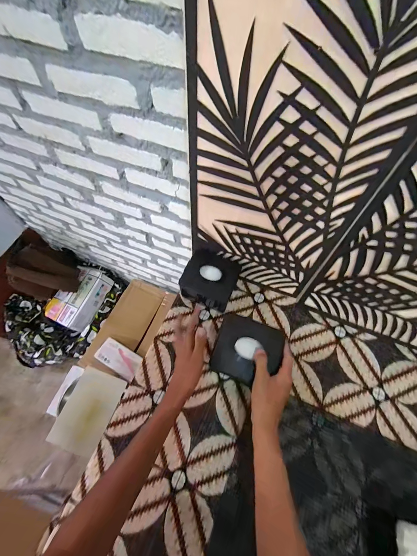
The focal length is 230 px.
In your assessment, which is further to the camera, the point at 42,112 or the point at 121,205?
the point at 121,205

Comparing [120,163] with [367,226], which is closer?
[367,226]

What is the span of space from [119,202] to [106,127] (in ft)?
0.769

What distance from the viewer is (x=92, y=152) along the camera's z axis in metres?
0.576

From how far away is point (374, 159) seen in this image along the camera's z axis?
1.033 feet

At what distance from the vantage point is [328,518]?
1.374ft

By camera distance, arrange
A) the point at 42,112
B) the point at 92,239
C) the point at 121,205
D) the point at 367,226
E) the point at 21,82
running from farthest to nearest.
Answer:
the point at 92,239 → the point at 121,205 → the point at 42,112 → the point at 21,82 → the point at 367,226

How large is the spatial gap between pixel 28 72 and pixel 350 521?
40.70 inches

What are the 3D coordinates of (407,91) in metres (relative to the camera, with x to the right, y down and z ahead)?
(0.219, -0.206, 0.256)

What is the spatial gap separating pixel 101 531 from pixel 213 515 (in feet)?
0.671

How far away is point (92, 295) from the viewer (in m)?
1.156

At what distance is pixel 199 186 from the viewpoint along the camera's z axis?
1.500 ft

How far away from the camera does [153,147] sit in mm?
492

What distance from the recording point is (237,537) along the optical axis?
0.400 m

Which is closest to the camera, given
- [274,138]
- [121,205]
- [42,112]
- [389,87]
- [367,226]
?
[389,87]

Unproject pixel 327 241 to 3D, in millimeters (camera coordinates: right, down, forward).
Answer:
(225, -69, 441)

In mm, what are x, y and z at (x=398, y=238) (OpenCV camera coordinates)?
(315, -66, 388)

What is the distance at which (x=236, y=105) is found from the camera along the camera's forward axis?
323 mm

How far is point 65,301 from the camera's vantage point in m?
1.135

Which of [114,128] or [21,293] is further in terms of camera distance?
[21,293]

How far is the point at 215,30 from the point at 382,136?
23.9cm

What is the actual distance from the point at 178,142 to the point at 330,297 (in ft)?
1.558

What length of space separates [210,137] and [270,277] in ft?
1.146
